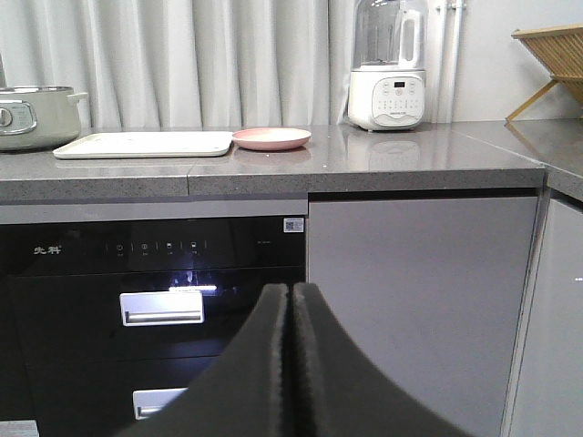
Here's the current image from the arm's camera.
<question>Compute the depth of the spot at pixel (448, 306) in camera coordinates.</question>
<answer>around 3.2 feet</answer>
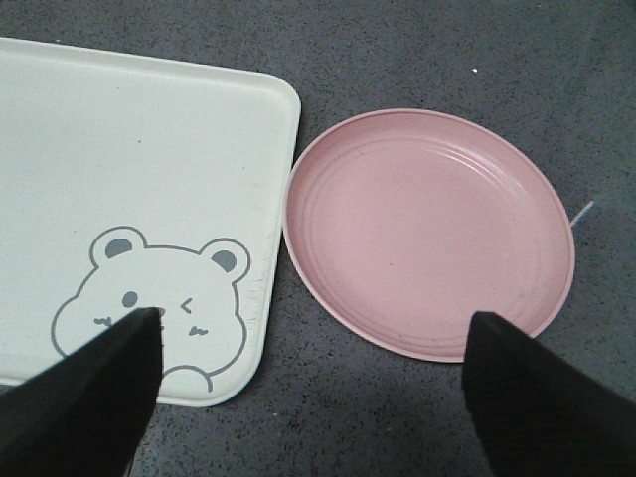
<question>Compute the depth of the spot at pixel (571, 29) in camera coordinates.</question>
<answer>around 1.7 feet</answer>
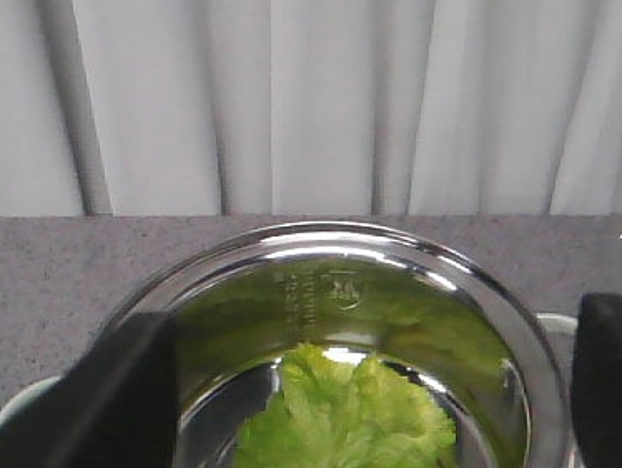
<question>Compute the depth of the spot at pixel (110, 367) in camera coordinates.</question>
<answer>around 0.3 feet</answer>
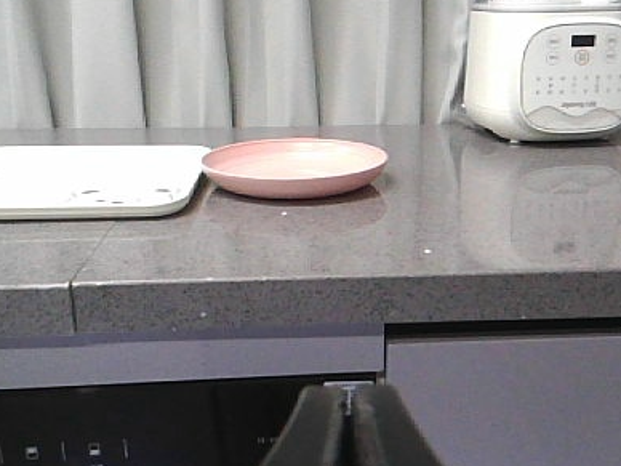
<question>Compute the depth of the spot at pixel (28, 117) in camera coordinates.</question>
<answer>around 3.9 feet</answer>
